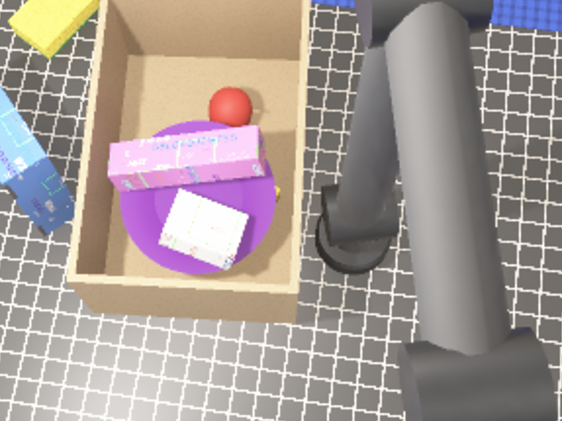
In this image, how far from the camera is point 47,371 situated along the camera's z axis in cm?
119.4

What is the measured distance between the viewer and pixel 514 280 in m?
1.234

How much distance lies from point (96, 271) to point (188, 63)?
0.334 m

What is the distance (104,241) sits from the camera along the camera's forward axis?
4.007ft

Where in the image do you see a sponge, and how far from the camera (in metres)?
(55, 14), 1.311 metres

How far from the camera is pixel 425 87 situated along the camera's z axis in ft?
2.021

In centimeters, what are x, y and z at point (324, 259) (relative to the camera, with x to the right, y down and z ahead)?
(5.5, 6.2, 122.5)

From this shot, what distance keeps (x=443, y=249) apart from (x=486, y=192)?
0.048 meters

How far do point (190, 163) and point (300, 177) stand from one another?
5.33 inches

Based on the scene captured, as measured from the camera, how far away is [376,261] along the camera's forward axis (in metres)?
1.207

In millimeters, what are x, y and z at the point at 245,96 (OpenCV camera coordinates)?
(-47, -150, 1253)

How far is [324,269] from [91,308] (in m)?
0.303

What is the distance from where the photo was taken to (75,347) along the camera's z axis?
1.204 meters

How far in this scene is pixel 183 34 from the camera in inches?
49.87

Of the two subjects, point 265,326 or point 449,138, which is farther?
point 265,326

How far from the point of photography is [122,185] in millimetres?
1169

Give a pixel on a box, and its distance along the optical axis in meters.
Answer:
(188,159), 1.134 meters
